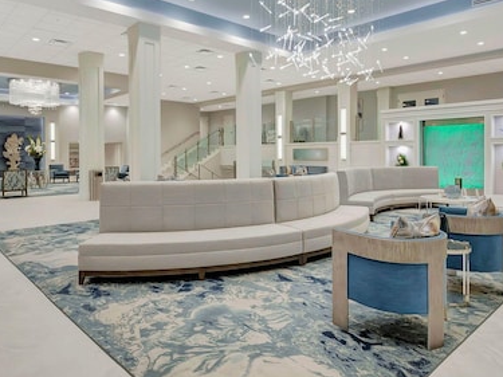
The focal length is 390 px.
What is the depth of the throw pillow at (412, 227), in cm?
280.9
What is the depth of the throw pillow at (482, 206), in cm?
382.2
